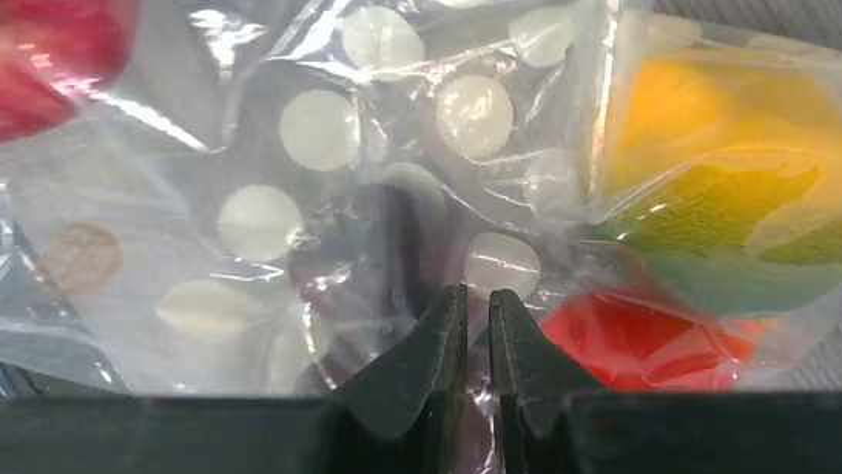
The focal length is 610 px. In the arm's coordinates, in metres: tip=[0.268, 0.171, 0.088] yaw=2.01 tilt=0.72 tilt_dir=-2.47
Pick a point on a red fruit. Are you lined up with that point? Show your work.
Red fruit: at (639, 348)
Going straight down, the gripper lands at: (524, 239)
Offset right in the image ≈ 0.041 m
Offset up in the image ≈ -0.019 m
Image right, in the arm's axes = (cos(yaw), sin(yaw)) = (cos(2.01), sin(2.01)) = (-0.425, 0.905)
Image up, in the arm's axes = (-sin(yaw), cos(yaw)) = (-0.905, -0.425)
Move = offset right × image right + offset up × image up = 0.041 × (-0.425, 0.905) + (-0.019) × (-0.905, -0.425) = (0.000, 0.045) m
New position = tip + move = (0.268, 0.171) + (0.000, 0.045) = (0.268, 0.216) m
Length of the move = √(0.000² + 0.045²) = 0.045 m
Lined up (within 0.02 m)? 0.045 ≥ 0.02, so no
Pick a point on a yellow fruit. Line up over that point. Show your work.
Yellow fruit: at (745, 175)
Going straight down, the gripper lands at: (524, 239)
Offset right in the image ≈ 0.058 m
Offset up in the image ≈ 0.032 m
Image right, in the arm's axes = (cos(yaw), sin(yaw)) = (cos(2.01), sin(2.01)) = (-0.425, 0.905)
Image up, in the arm's axes = (-sin(yaw), cos(yaw)) = (-0.905, -0.425)
Move = offset right × image right + offset up × image up = 0.058 × (-0.425, 0.905) + 0.032 × (-0.905, -0.425) = (-0.054, 0.039) m
New position = tip + move = (0.268, 0.171) + (-0.054, 0.039) = (0.214, 0.210) m
Length of the move = √((-0.054)² + 0.039²) = 0.067 m
Lined up already (within 0.02 m)? 0.067 ≥ 0.02, so no
